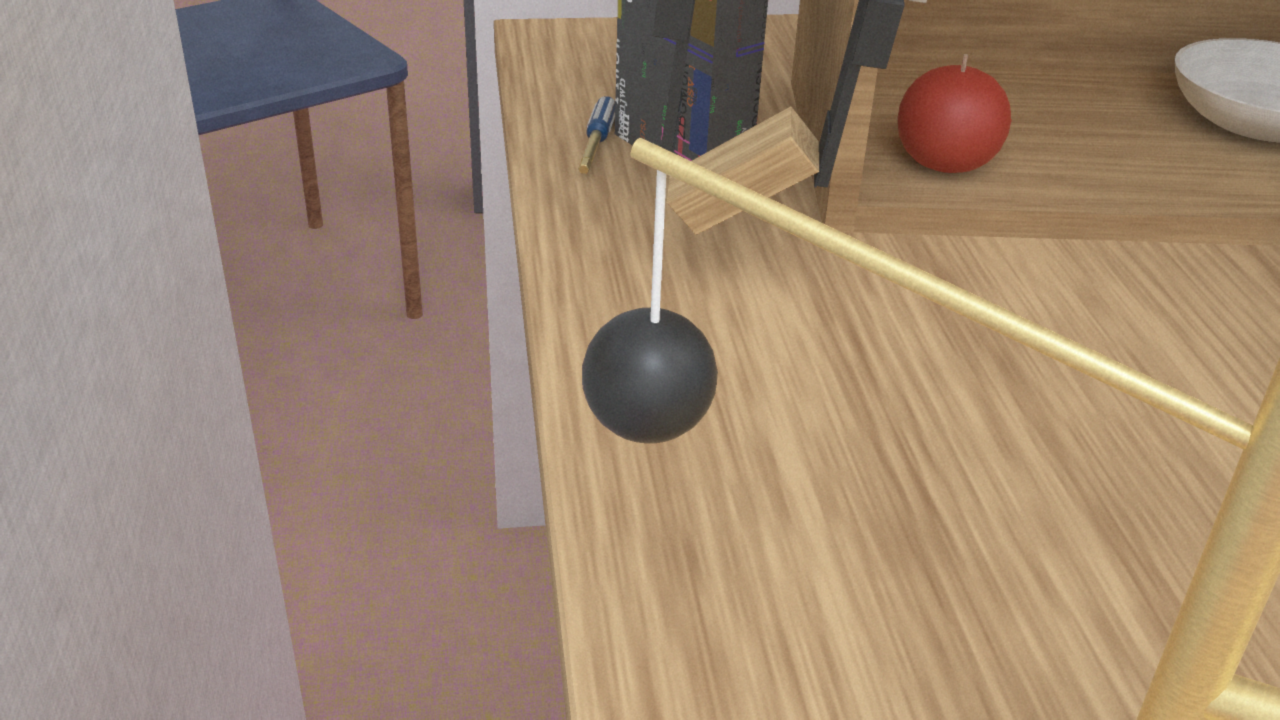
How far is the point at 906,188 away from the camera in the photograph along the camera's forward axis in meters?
0.758

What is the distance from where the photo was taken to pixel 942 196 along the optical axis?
2.465 feet

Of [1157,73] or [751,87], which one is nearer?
[751,87]

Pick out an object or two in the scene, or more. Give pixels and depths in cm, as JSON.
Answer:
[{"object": "block", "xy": [750, 165], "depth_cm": 61.1}]

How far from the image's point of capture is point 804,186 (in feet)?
2.603

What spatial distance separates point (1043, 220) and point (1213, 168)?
0.137 m

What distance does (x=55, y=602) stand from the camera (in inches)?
25.24

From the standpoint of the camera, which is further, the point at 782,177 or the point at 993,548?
the point at 782,177

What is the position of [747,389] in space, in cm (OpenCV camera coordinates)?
(5.2, 1.4, 61.9)

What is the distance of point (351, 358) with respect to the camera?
2104 mm

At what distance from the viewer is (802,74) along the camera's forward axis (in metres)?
0.862

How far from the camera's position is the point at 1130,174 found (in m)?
0.783

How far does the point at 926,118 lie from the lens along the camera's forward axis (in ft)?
2.436

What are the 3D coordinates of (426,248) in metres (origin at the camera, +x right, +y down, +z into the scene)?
(-0.401, -0.209, 2.398)

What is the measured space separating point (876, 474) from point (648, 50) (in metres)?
0.336

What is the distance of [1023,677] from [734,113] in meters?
0.404

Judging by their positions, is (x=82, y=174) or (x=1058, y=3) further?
(x=1058, y=3)

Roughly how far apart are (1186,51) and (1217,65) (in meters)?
0.035
